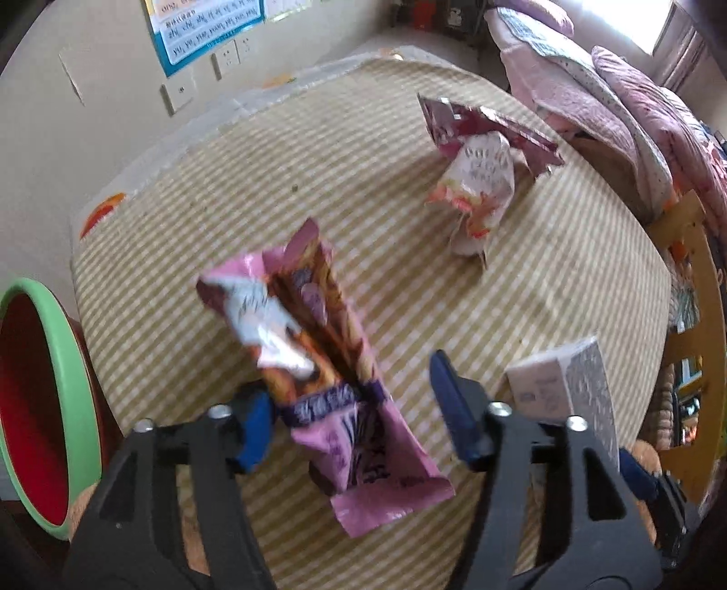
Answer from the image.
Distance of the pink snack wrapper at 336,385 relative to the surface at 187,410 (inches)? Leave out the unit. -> 4.1
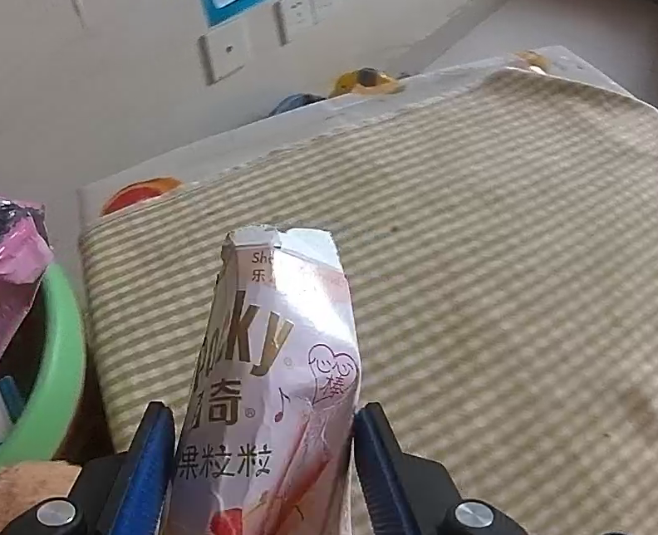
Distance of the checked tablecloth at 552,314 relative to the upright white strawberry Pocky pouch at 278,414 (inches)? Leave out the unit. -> 9.4
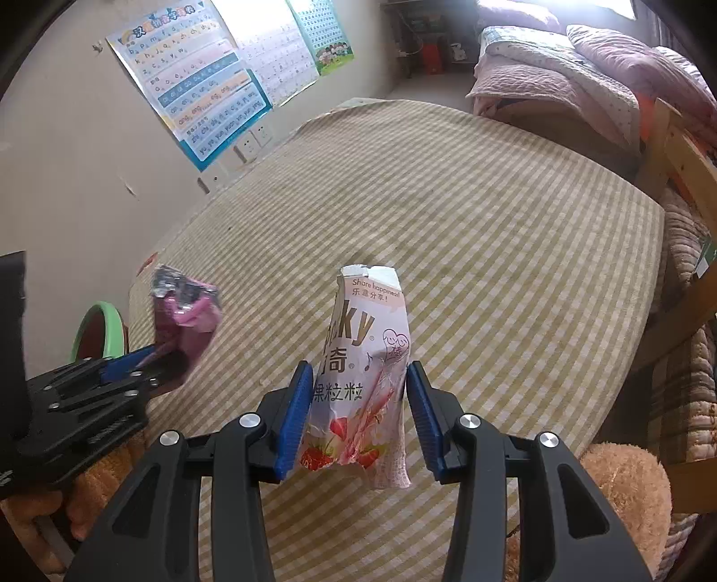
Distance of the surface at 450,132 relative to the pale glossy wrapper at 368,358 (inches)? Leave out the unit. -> 11.7
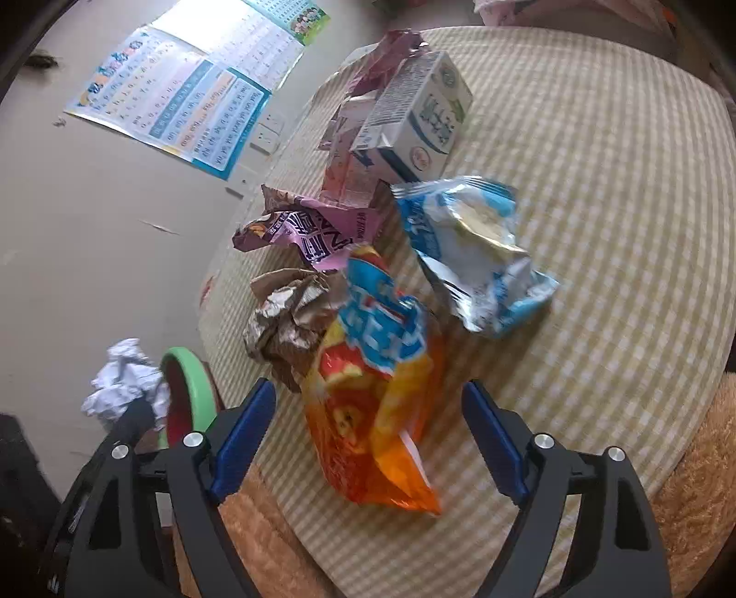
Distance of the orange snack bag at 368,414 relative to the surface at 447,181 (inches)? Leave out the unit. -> 5.0
